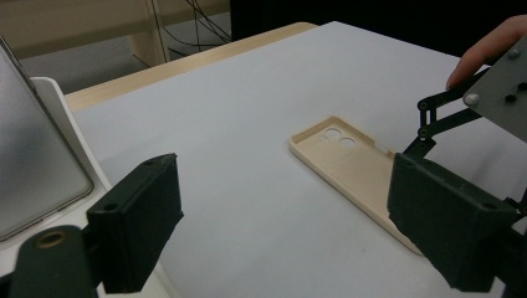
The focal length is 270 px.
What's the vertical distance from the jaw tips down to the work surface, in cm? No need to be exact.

The drop is 12 cm.

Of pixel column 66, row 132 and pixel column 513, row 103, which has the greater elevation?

Pixel column 513, row 103 is higher.

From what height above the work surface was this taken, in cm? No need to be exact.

It's 20 cm up.

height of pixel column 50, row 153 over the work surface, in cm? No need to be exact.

Its height is 5 cm.

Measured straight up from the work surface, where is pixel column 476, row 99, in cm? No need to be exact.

Its height is 10 cm.

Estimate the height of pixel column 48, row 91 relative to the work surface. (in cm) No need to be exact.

It's 9 cm up.

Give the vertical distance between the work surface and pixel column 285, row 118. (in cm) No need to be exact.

Its height is 0 cm.

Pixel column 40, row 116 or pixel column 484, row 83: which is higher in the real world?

It's pixel column 484, row 83.

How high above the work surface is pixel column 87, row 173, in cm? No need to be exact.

Its height is 2 cm.

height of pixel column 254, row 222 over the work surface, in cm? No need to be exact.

It's 0 cm up.

